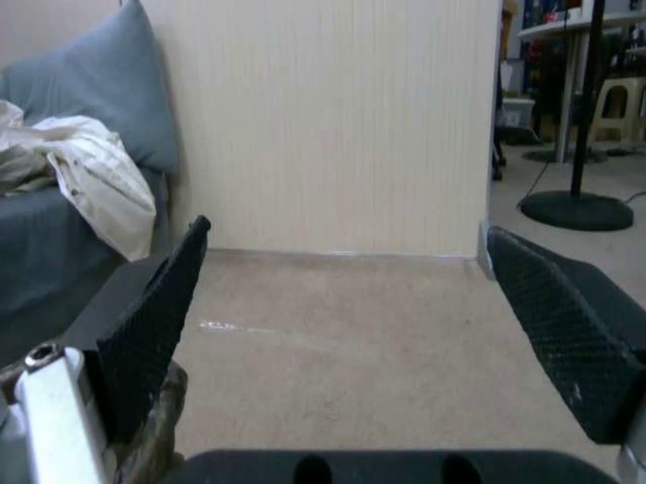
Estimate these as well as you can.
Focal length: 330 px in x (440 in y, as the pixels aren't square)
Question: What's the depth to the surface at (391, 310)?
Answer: Approximately 89.0 centimetres.

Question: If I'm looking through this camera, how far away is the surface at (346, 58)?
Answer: Approximately 104.6 centimetres.

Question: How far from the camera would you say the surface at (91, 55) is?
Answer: Approximately 107.2 centimetres.

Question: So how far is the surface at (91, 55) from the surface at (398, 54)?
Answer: Approximately 99.7 centimetres.

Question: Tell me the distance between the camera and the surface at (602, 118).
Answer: Approximately 287.3 centimetres.

